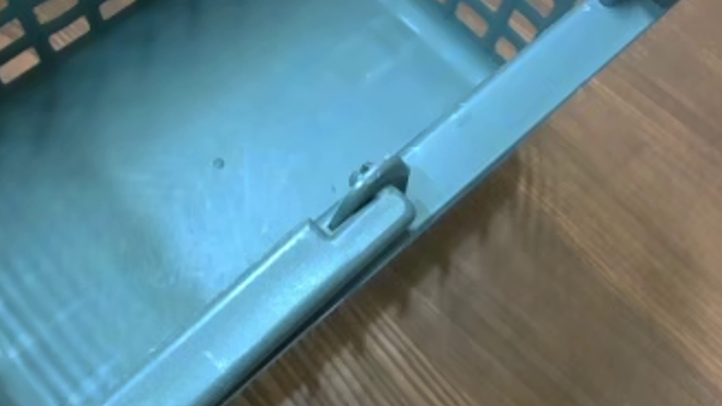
the surface at 661,244 depth (from camera): 476 mm
depth margin the surface at 286,49 over the surface at 75,317: 84 mm
the surface at 80,334 depth value: 407 mm
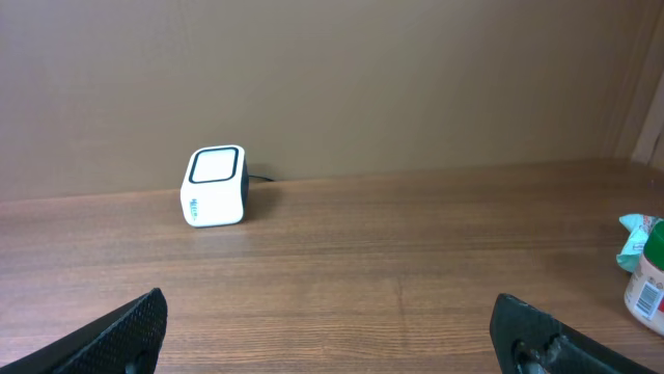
the surface at 409,18 depth (from camera): 522 mm
depth margin the surface at 125,161 over the surface at 261,269: 219 mm
the surface at 423,194 depth value: 553 mm
